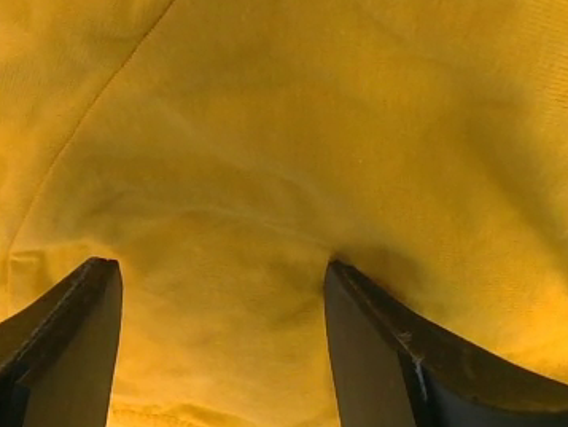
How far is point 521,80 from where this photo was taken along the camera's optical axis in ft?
0.322

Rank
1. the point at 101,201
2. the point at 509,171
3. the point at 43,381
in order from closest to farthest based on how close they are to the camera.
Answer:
the point at 43,381 → the point at 509,171 → the point at 101,201

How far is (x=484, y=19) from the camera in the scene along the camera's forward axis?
9.4cm

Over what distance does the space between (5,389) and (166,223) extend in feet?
0.232

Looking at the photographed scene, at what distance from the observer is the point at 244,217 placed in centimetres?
13.4

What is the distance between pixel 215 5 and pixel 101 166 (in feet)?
0.155

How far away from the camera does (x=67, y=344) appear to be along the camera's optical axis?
98 millimetres

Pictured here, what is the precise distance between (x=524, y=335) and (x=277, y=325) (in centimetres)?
5.6

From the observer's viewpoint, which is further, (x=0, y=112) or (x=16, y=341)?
(x=0, y=112)

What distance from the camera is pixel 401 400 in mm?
87

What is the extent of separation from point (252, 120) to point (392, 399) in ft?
0.176

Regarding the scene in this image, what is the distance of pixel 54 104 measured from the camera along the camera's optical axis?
0.118 meters

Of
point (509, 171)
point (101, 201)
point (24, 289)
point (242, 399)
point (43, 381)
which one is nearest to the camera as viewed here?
point (43, 381)

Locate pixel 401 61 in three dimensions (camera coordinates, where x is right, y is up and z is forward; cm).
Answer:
(1.9, 2.5, 10.3)

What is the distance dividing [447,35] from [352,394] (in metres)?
0.067

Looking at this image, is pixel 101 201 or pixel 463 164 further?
pixel 101 201

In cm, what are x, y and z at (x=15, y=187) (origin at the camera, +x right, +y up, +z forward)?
(-6.1, 0.6, 13.7)

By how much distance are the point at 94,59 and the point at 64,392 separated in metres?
0.057

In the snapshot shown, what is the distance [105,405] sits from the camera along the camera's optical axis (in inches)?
5.14

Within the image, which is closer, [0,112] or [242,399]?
[0,112]

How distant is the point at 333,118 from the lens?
112mm

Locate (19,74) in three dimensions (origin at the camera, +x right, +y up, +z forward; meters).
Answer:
(-0.050, 0.026, 0.114)

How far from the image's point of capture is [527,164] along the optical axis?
10.5cm
